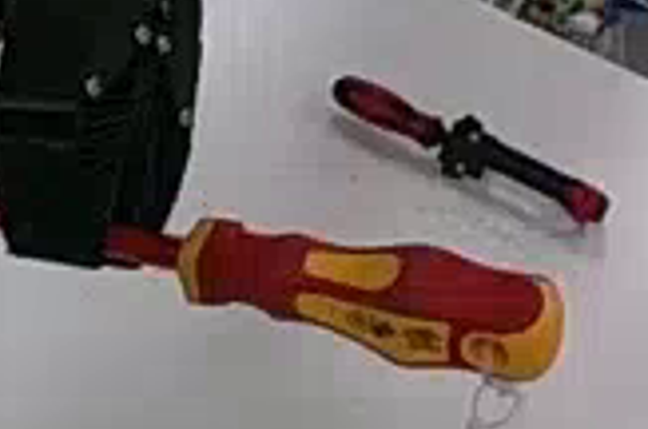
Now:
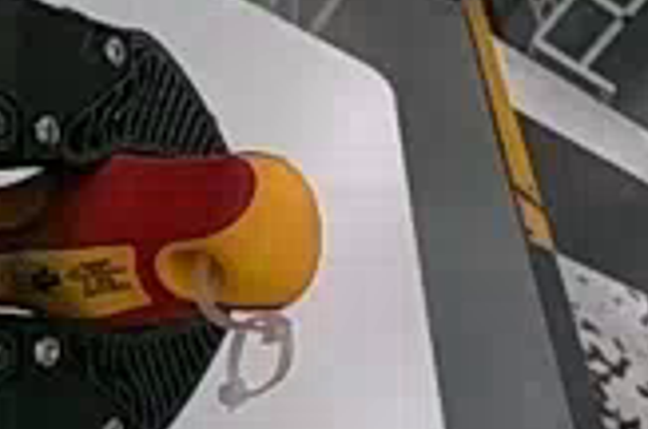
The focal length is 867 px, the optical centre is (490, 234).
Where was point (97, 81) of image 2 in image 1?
moved
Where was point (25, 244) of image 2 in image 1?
moved
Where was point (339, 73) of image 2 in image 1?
out of view
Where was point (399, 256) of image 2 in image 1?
out of view
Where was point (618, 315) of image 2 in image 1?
out of view
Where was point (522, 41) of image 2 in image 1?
out of view
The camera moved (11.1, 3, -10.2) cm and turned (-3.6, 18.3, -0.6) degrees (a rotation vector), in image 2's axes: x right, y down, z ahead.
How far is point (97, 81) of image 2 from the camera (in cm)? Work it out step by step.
Match in image 1: it moved, so can't triangulate
Estimated depth: about 14.9 cm
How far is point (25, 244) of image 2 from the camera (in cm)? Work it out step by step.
Match in image 1: it moved, so can't triangulate
Estimated depth: about 15.4 cm
